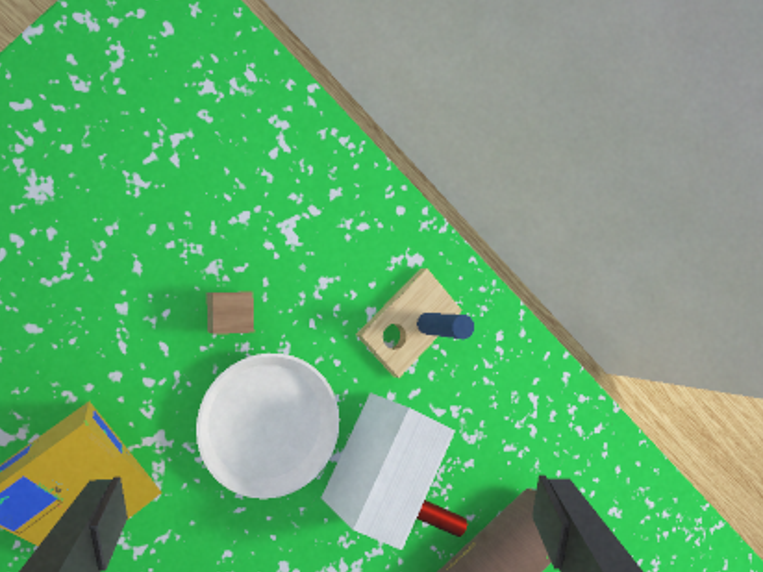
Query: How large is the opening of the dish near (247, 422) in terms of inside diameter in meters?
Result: 0.101 m
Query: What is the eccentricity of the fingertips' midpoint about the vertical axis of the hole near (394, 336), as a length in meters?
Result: 0.162 m
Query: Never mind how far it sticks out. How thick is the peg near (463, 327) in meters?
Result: 0.018 m
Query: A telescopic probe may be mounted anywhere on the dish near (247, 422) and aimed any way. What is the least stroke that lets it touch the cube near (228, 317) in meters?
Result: 0.017 m
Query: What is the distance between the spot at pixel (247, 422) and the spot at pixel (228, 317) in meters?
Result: 0.085 m
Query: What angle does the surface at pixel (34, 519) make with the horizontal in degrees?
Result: 44 degrees
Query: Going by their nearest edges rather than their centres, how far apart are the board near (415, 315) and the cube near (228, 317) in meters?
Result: 0.087 m
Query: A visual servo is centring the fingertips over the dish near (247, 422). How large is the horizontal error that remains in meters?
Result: 0.078 m
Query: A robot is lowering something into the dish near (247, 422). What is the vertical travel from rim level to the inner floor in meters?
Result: 0.014 m
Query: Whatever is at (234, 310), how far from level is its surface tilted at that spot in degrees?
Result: 0 degrees
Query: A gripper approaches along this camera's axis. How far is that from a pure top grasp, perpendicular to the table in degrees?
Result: 23 degrees
